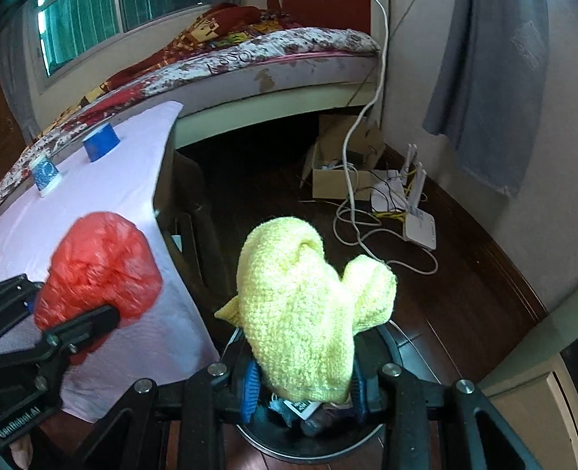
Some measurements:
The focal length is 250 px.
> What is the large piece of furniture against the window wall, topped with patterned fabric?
It is a bed.
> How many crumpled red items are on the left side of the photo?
Just one
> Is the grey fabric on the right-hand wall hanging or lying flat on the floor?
Hanging
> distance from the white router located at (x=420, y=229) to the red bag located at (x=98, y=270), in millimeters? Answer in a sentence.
The estimated distance from the red bag located at (x=98, y=270) to the white router located at (x=420, y=229) is 769 millimetres.
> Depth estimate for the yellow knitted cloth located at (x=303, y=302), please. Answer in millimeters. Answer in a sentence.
From the lens, the yellow knitted cloth located at (x=303, y=302) is about 78 millimetres away.
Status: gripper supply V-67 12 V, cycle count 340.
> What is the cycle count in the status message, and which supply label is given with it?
The cycle count is 340, and the supply label is V-67.
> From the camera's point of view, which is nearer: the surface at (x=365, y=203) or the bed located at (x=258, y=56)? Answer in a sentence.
Between the bed located at (x=258, y=56) and the surface at (x=365, y=203), the nearer to the camera turns out to be the bed located at (x=258, y=56).
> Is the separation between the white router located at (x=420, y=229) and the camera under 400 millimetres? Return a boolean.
false
